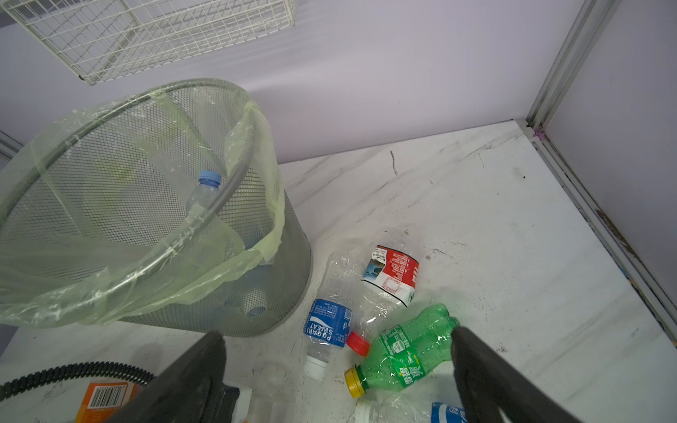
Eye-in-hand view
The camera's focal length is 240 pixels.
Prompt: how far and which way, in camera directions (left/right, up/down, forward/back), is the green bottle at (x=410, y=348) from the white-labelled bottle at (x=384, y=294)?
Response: 1.9 cm to the right, 4.2 cm down, 6.0 cm back

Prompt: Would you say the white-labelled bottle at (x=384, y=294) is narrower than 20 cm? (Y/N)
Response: Y

